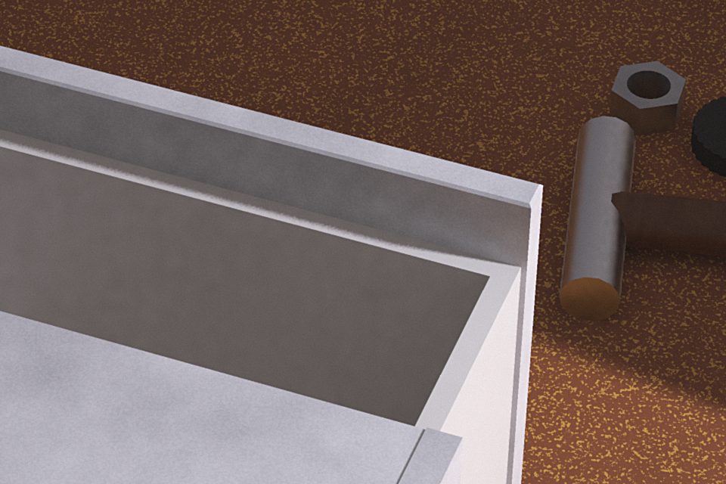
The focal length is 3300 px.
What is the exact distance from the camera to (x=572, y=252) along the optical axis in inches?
57.96

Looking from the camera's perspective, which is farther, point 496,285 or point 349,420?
point 496,285

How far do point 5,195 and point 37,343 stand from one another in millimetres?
151

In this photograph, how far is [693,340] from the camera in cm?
146.4

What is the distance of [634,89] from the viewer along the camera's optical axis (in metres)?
1.58

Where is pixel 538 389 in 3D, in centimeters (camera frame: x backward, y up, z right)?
(-144.0, -6.4, 7.7)

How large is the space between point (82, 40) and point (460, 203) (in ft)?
1.88

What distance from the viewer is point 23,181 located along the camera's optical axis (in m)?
1.12

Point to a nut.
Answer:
(647, 86)

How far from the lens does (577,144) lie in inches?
60.55

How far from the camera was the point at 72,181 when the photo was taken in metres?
1.12

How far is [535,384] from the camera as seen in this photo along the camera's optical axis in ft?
4.73

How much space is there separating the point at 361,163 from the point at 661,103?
0.50 m

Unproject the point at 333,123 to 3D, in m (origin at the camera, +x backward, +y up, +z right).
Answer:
(-1.568, 0.056, -0.014)

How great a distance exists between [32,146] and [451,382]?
17.8cm

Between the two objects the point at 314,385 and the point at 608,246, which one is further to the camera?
the point at 608,246

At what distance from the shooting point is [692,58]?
5.276ft

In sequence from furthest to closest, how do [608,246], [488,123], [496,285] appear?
[488,123] > [608,246] > [496,285]
